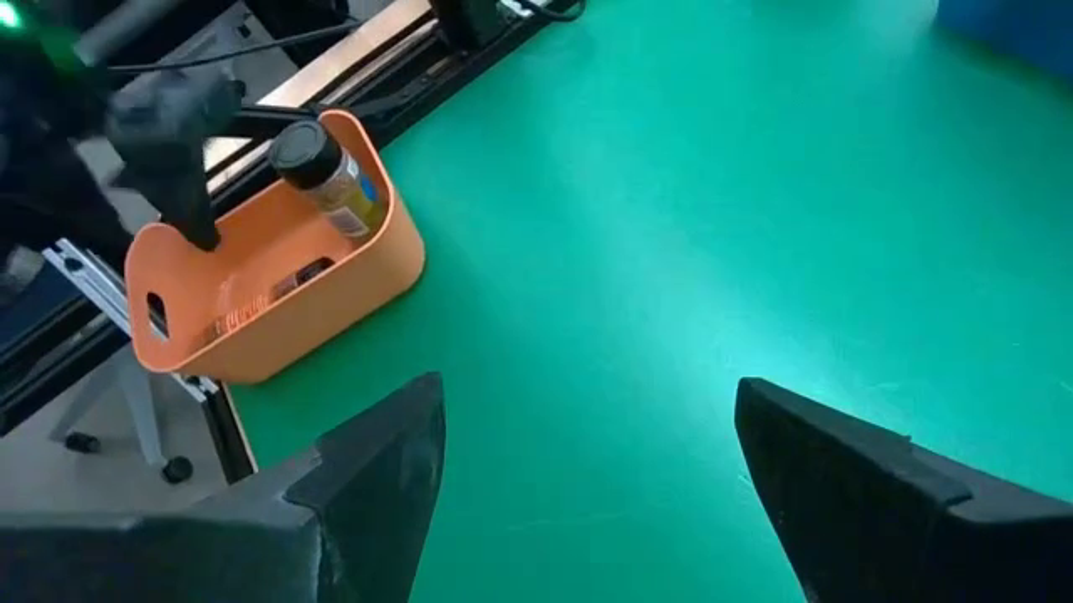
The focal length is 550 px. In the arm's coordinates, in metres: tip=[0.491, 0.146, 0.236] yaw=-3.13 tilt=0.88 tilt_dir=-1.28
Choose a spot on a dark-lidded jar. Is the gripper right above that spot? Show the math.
Dark-lidded jar: at (322, 168)
Where the gripper would land: (696, 518)
Error right in the picture ≈ -0.202 m
Error up in the picture ≈ 0.205 m
Picture right, in the arm's axes = (cos(yaw), sin(yaw)) = (cos(-3.13), sin(-3.13)) = (-1.000, -0.012)
Picture up, in the arm's axes = (-sin(yaw), cos(yaw)) = (0.012, -1.000)
Move = error right · picture right + error up · picture up = -0.202 · (-1.000, -0.012) + 0.205 · (0.012, -1.000) = (0.204, -0.203) m
Target = tip + move = (0.491, 0.146) + (0.204, -0.203) = (0.695, -0.057) m
Distance to move = √(0.204² + (-0.203)²) = 0.288 m
Lined up (within 0.02 m)? 0.288 ≥ 0.02, so no
